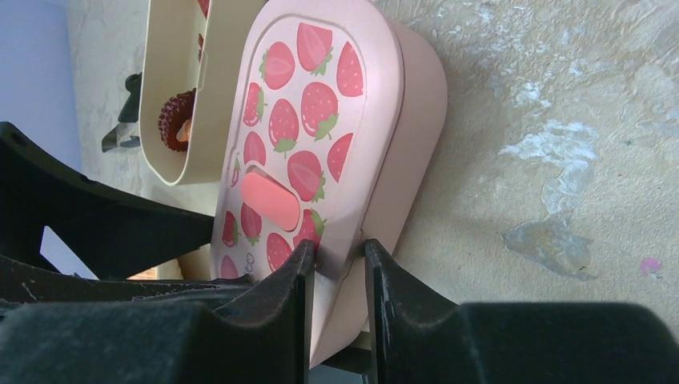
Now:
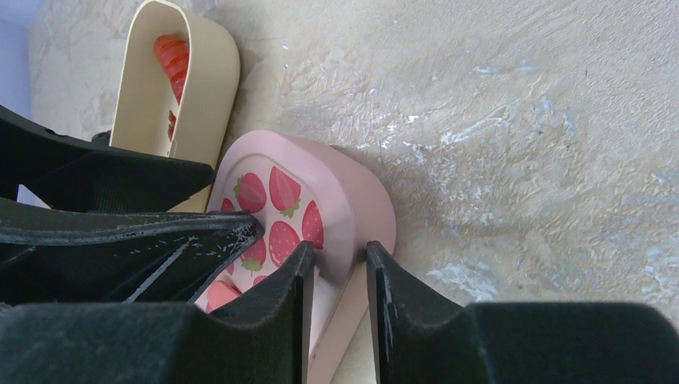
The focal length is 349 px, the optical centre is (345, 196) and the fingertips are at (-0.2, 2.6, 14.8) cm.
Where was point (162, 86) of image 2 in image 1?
[189, 15]
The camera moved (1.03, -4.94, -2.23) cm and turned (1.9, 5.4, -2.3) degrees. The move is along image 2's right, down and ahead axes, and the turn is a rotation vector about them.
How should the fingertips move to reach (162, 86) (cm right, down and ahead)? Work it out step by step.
Match in image 1: (189, 15)
Lens distortion: small
With the camera's turn undone = (189, 15) rotated by (-1.9, -5.4, 2.3) degrees = (158, 14)
Disparity in y = 14 − 86 = -72 px
Pixels from centre = 14 − 196 = -182 px
Depth = (focal length × move down − pixels from centre × move ahead) / disparity = (349 × (-4.94) − (-182) × (-2.23)) / (-72) = (-1724.06 − 405.86) / (-72) = -2129.92 / (-72) = 29.6 cm
Right of the camera ≈ -15.8 cm
Down from the camera ≈ -9.5 cm
From the fingertips = (right, down, depth) − fingertips = (-15.8, -9.5, 29.6) − (-0.2, 2.6, 14.8) = (-15.6, -12.1, 14.8) cm
Between the fingers? no
